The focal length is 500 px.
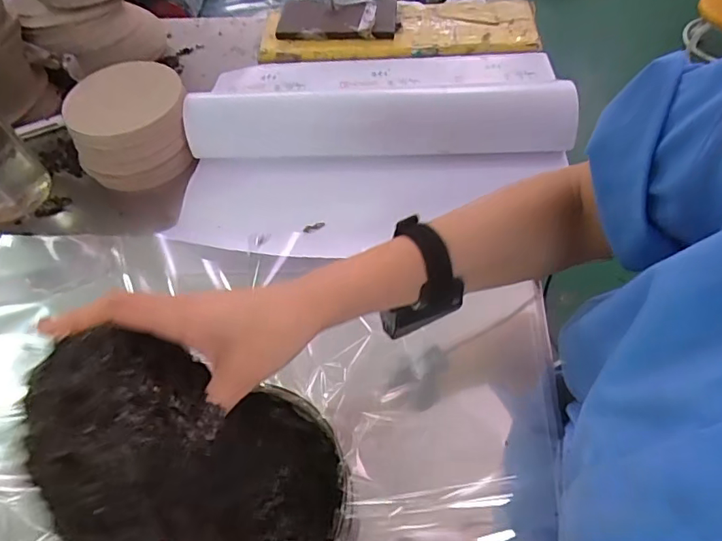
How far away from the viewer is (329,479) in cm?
43.0

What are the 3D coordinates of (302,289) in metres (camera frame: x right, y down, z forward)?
(-0.040, 0.012, 0.350)

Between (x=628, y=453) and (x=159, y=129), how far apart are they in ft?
1.936

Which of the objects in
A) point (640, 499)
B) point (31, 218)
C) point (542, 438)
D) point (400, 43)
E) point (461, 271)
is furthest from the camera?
point (400, 43)

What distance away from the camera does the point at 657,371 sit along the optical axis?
241 millimetres

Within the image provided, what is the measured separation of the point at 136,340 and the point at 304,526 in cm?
20.2

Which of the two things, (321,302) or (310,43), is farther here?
(310,43)

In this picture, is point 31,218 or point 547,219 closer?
point 547,219

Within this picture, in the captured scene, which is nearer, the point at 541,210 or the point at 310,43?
the point at 541,210

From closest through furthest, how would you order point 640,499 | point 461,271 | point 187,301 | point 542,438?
1. point 640,499
2. point 187,301
3. point 461,271
4. point 542,438

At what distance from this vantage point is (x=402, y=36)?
746mm

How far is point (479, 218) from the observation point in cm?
39.0

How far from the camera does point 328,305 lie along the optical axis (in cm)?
35.4

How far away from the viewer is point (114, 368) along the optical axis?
286mm

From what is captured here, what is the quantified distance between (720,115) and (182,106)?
0.578 meters

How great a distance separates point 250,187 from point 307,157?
83mm

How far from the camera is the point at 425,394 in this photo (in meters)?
0.560

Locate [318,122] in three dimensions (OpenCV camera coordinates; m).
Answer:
(-0.053, -0.187, 0.633)

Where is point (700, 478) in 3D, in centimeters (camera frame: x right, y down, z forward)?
(14.1, 8.6, 20.6)

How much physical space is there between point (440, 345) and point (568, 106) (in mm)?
336

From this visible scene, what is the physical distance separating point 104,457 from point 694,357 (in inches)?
10.59

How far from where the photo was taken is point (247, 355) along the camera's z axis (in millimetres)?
323

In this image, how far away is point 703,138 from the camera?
265mm
